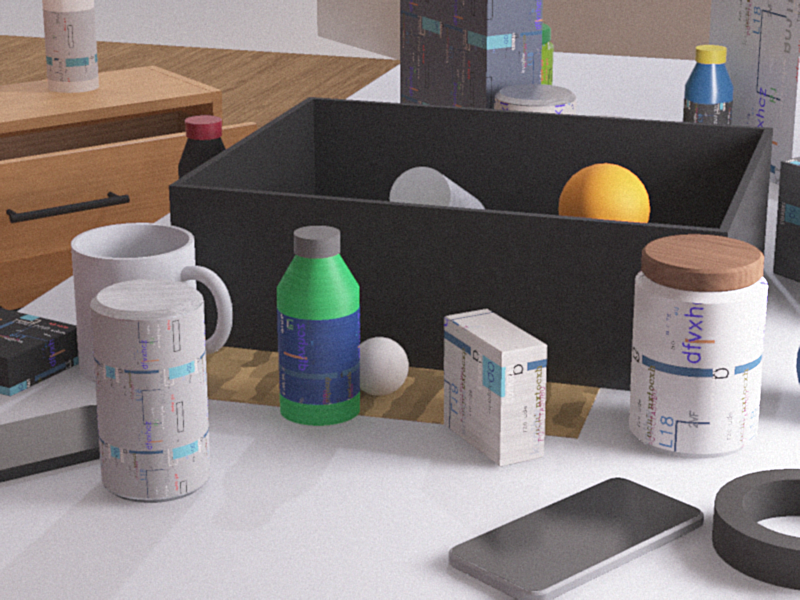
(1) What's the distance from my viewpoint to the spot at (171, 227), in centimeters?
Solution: 126
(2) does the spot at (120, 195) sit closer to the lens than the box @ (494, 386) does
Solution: no
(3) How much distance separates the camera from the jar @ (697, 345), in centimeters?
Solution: 108
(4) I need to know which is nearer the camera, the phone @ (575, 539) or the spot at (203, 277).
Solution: phone @ (575, 539)
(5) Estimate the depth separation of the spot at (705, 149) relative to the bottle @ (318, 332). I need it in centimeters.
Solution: 31
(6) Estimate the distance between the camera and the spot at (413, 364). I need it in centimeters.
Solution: 126
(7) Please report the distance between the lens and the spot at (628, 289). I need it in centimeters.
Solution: 119
